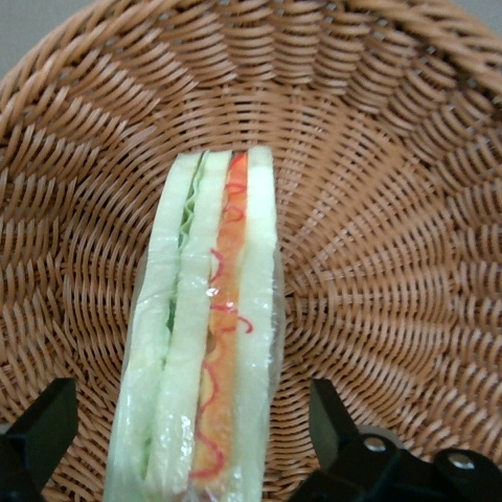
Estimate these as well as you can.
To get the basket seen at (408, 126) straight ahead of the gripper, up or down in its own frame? It's up in the gripper's frame.
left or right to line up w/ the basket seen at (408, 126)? Looks like right.
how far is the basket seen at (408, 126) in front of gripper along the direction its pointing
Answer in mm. 45 mm more.
